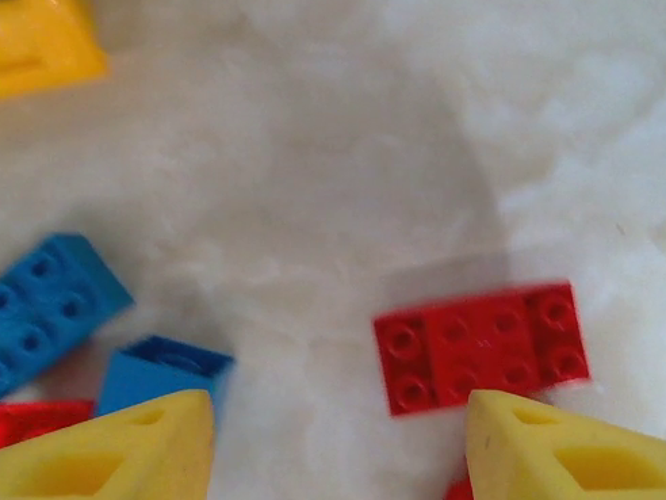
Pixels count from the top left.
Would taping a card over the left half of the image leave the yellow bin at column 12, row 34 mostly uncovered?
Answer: no
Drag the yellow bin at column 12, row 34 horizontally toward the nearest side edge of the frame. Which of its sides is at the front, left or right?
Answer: left
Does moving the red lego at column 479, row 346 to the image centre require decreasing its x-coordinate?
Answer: yes
